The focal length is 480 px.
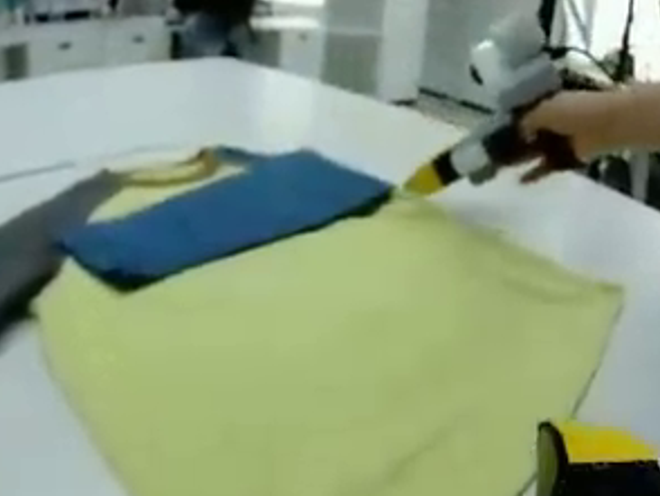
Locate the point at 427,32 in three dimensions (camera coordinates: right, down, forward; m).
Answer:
(1.157, -2.368, 4.881)

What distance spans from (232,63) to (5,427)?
1.079 m

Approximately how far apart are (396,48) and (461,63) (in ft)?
2.952

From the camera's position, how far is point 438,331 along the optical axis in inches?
11.51

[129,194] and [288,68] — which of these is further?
[288,68]

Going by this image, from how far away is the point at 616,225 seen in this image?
501mm

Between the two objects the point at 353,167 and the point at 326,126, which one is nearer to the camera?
the point at 353,167

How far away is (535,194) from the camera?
54.4cm

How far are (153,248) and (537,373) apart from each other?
26.7 cm

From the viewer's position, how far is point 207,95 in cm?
78.4

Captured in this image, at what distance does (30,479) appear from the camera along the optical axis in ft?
0.504

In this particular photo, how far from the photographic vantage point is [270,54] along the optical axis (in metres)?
2.843

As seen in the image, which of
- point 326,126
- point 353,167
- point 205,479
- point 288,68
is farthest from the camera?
point 288,68

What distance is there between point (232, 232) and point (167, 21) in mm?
2510

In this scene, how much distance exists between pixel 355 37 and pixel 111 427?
4049mm

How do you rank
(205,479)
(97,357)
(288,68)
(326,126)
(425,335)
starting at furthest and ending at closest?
(288,68) → (326,126) → (425,335) → (97,357) → (205,479)

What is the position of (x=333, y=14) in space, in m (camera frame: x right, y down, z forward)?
(0.096, -2.375, 4.480)

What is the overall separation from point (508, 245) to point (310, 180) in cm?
19.9

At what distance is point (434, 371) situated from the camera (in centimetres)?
26.0

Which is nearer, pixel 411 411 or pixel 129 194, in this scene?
pixel 411 411

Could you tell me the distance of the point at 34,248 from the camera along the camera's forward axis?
292 millimetres

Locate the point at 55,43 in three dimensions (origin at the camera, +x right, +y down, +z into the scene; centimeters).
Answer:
(-132.1, -100.7, 189.8)

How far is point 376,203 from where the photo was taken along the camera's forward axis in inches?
17.53
